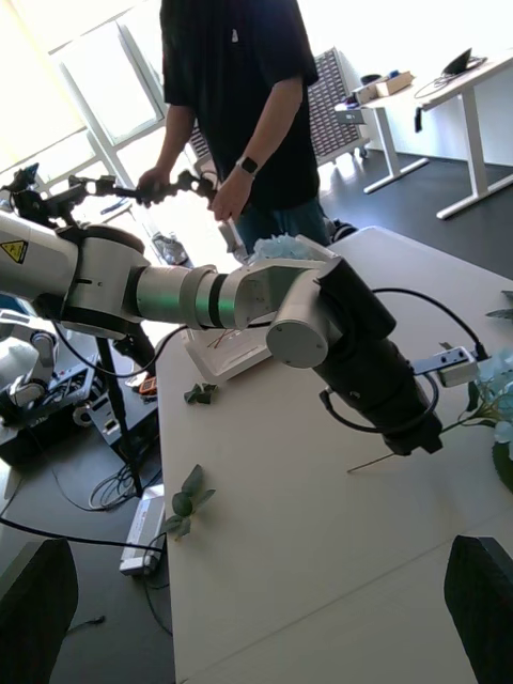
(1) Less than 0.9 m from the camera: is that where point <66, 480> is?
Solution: nope
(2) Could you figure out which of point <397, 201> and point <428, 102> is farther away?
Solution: point <397, 201>
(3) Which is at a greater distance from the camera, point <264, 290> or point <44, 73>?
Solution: point <44, 73>
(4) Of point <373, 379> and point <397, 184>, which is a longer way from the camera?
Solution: point <397, 184>
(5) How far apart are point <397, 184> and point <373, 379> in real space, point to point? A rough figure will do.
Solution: 3.4 m
